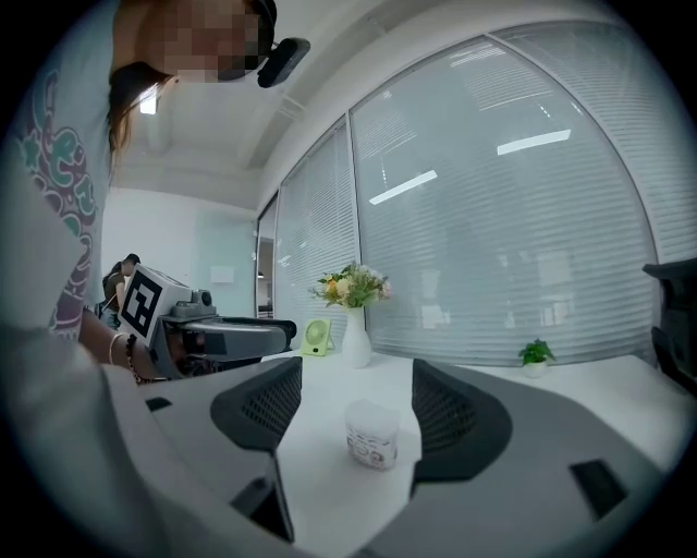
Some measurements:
What's farther from the viewpoint: the point at (223, 328) or the point at (248, 169)?
[a] the point at (248, 169)
[b] the point at (223, 328)
a
Is the point at (237, 268) or is the point at (454, 305) the farther one from the camera?
[a] the point at (237, 268)
[b] the point at (454, 305)
a
Is the point at (284, 165) in front of the point at (467, 290), as seen from the camera?
[a] No
[b] Yes
a
Now find how far the point at (284, 165) is from the point at (248, 169).
[a] 67 cm
[b] 132 cm
b
Depth to the point at (427, 391), please.
[a] 11 cm
[b] 7 cm
b
